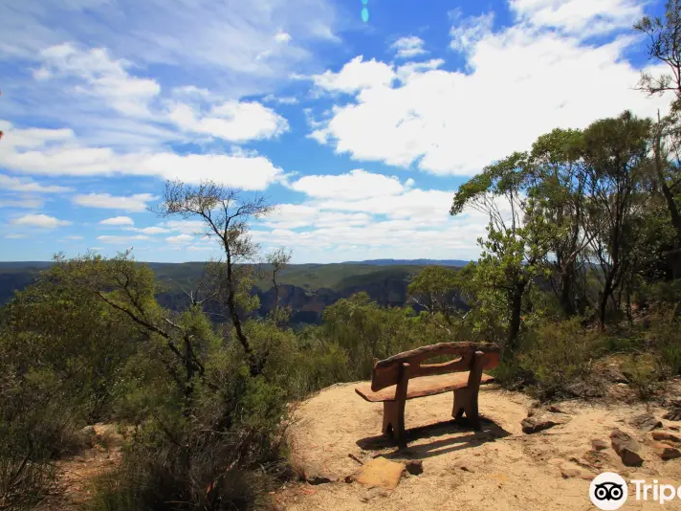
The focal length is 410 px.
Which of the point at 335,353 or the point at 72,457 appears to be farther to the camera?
the point at 335,353

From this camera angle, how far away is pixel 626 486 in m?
3.26

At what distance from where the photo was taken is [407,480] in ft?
12.8

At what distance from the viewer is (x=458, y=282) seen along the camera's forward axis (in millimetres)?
16632

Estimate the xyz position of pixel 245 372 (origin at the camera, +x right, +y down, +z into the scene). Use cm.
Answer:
(-100, 126, 449)

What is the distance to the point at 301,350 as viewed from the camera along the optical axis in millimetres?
9756

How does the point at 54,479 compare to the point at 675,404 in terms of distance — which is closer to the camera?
the point at 54,479

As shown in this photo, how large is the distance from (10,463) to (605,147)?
1318cm

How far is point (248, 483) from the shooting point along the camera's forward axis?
11.6ft

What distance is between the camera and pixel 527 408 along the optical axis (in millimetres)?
5856

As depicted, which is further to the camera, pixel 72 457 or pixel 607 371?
pixel 607 371

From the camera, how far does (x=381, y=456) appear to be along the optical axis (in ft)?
14.8

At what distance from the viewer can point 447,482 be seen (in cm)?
377

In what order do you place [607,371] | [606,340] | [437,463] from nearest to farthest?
[437,463] < [607,371] < [606,340]

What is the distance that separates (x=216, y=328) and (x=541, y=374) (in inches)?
209

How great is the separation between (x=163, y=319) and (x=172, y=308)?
785 millimetres

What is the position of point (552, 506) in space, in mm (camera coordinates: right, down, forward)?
(1714, 2022, 3179)

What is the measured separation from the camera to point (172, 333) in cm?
631

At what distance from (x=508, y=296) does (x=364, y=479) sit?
629cm

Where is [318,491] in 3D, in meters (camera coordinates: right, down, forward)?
(-0.18, 2.19, 3.85)

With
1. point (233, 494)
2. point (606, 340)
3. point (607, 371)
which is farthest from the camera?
point (606, 340)

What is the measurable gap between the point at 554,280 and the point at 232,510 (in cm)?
1381

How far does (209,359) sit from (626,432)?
528 centimetres
